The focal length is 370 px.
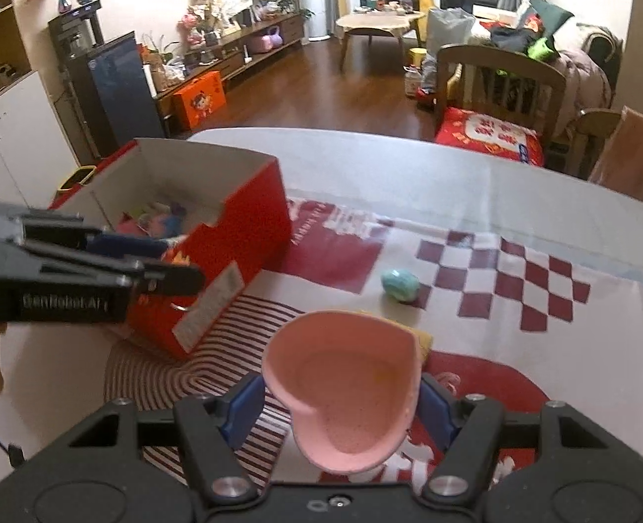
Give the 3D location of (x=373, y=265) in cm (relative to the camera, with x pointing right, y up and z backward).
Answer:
(5.7, -0.4, -40.2)

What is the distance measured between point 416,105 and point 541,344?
8.223 feet

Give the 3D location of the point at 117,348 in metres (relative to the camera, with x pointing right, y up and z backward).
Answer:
(-0.224, -0.089, -0.352)

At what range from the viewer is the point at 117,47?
1.781 m

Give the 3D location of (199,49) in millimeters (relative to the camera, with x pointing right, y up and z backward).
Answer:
(-1061, 1839, -2696)

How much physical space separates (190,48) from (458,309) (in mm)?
3298

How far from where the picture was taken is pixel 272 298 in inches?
15.12

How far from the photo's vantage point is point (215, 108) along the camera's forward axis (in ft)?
8.935

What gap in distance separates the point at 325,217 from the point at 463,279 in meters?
0.188

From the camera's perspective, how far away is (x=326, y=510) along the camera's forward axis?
0.049 metres

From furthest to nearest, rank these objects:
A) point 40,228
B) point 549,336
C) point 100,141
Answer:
1. point 100,141
2. point 549,336
3. point 40,228

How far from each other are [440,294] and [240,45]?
3522mm

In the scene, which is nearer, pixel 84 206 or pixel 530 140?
pixel 84 206

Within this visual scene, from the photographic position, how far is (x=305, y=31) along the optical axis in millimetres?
3917

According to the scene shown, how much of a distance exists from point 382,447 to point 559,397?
25.0 centimetres

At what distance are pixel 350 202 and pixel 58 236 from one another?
37.0cm

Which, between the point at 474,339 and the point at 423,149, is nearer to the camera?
the point at 474,339

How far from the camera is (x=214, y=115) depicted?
2.692 metres

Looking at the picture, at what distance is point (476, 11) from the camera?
10.713ft

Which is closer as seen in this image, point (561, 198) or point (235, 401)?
point (235, 401)

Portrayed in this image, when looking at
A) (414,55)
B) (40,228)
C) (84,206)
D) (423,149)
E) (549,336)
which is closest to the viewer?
(40,228)

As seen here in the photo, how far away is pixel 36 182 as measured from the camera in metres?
1.569

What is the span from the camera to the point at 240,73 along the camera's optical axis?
323.3 centimetres
